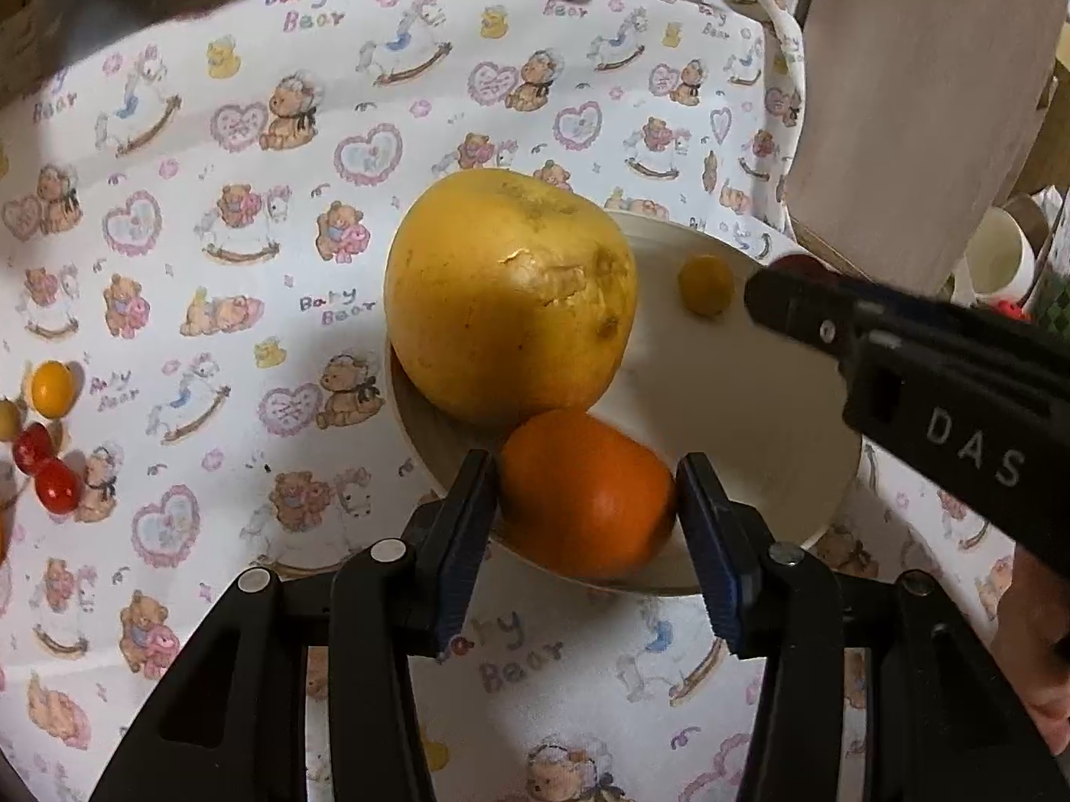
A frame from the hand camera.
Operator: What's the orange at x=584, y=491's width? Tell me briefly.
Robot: The orange at x=584, y=491: about 0.044 metres.
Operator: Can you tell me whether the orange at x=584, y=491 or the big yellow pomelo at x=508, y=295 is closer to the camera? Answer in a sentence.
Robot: The closer one is the orange.
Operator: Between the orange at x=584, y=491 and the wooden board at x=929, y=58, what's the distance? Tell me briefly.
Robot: Roughly 0.360 metres in a straight line.
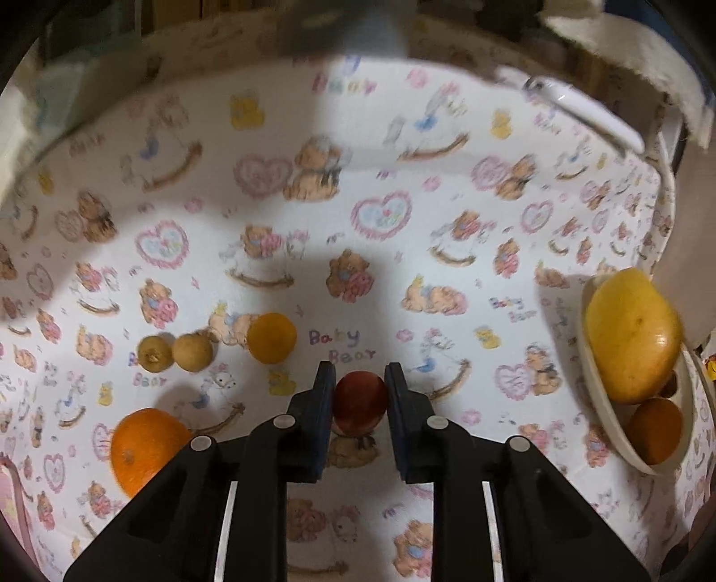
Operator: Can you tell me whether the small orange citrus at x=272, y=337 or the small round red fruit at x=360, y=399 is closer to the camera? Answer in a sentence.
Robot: The closer one is the small round red fruit.
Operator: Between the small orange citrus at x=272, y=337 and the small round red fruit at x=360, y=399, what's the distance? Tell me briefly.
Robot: Roughly 0.061 metres in a straight line.
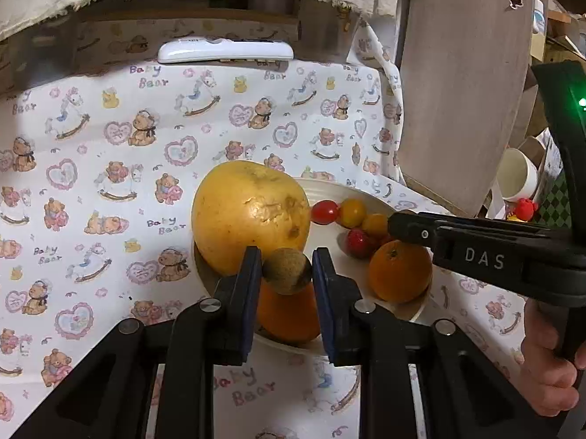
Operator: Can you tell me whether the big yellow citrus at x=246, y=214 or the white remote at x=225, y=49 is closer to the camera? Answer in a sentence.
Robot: The closer one is the big yellow citrus.
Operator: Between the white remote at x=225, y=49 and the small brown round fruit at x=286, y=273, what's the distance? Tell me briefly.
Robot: Roughly 0.213 metres in a straight line.
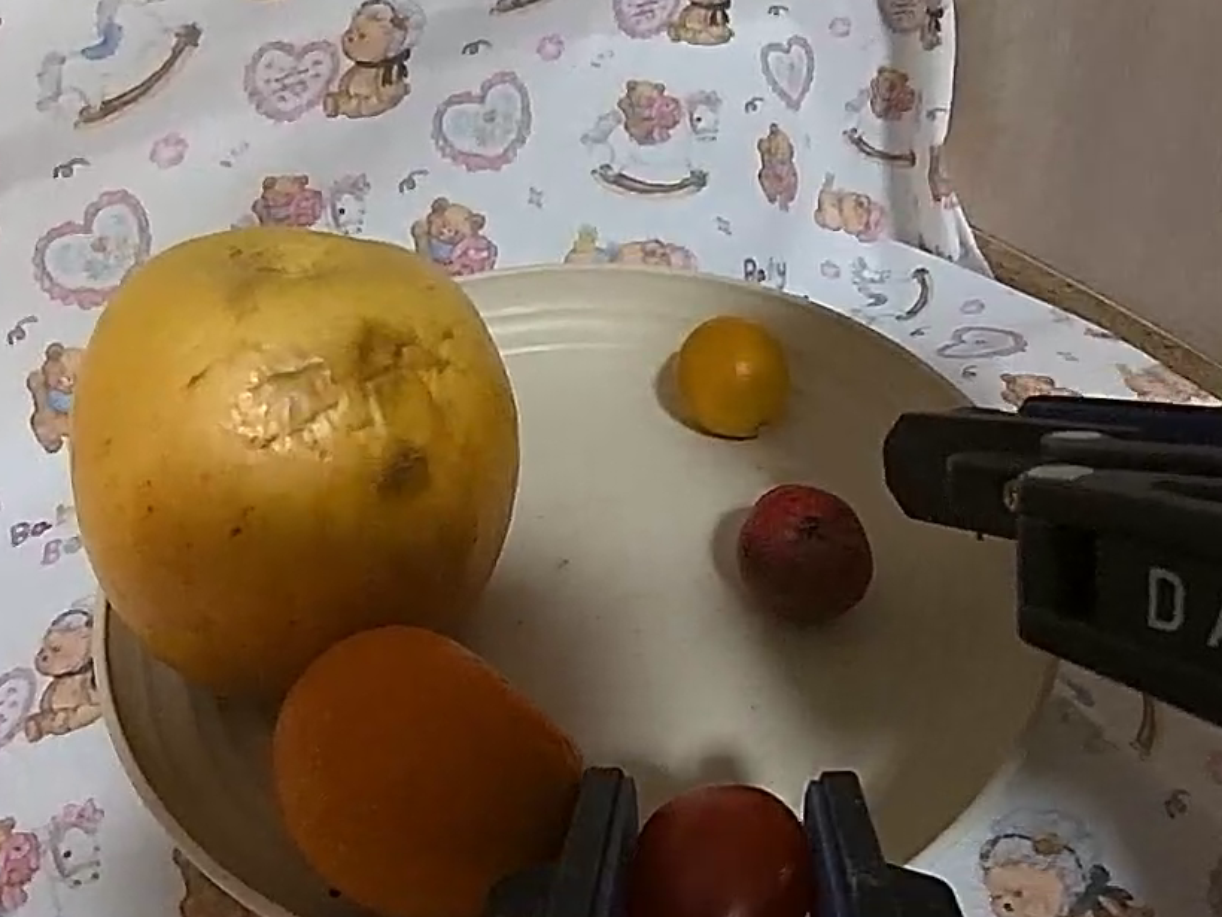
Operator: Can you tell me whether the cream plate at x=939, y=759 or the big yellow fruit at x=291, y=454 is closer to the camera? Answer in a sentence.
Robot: The closer one is the big yellow fruit.
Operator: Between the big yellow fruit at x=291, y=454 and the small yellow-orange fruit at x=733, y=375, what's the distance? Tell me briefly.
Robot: Roughly 0.119 metres in a straight line.
